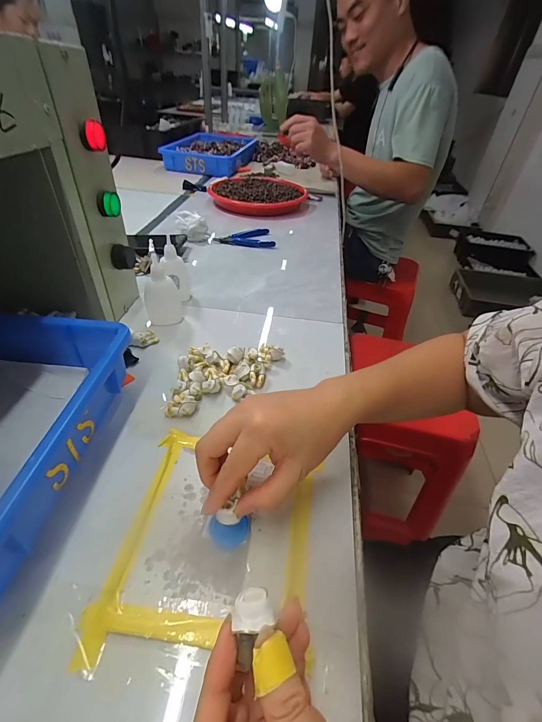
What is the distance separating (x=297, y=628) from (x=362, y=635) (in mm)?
72

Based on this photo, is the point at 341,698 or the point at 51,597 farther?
the point at 51,597

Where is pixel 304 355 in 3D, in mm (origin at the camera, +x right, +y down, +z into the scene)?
(43, -7, 428)

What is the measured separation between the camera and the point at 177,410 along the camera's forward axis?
0.337 meters

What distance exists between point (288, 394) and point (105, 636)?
194 mm

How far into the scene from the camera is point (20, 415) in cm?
31.6

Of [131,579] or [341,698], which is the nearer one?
[341,698]

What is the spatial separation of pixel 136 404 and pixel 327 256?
49.7 cm

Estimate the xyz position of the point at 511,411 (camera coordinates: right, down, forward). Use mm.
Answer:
(208, 44, 291)

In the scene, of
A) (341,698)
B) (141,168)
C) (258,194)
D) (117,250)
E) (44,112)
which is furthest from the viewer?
(141,168)

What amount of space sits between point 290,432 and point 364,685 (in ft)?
0.507

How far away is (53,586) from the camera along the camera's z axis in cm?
22.6

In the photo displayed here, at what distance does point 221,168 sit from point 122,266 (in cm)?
82.6

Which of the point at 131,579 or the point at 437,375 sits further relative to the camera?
the point at 437,375

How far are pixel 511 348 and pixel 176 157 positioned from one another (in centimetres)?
118.2

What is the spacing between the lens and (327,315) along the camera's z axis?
1.655 ft

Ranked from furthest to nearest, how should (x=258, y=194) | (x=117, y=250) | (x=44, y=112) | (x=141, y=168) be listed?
(x=141, y=168), (x=258, y=194), (x=117, y=250), (x=44, y=112)

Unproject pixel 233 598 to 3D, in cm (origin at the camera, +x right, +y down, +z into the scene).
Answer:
(-2.5, 15.9, 22.5)

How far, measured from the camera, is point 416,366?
308mm

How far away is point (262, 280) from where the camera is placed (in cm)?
57.9

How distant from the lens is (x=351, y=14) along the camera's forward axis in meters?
0.950

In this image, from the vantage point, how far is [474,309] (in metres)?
2.023

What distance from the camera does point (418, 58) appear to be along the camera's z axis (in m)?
0.821
